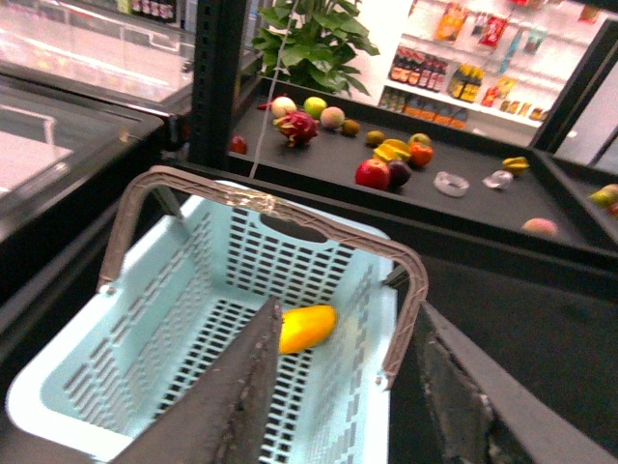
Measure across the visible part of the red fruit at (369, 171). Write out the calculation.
Actual size ≈ 9.4 cm
Endpoints: (357, 169), (390, 176)
Size in pixels = √((390 - 357)² + (176 - 169)²) = 34 px
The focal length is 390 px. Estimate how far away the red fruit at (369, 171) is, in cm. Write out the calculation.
Distance = focal length × actual size / size in pixels = 390 × 9.4 / 34 = 107.8 cm
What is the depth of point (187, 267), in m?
0.521
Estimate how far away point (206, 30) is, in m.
0.696
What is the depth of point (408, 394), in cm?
8.1
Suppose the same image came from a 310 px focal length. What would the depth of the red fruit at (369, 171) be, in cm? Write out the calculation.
Distance = focal length × actual size / size in pixels = 310 × 9.4 / 34 = 85.7 cm
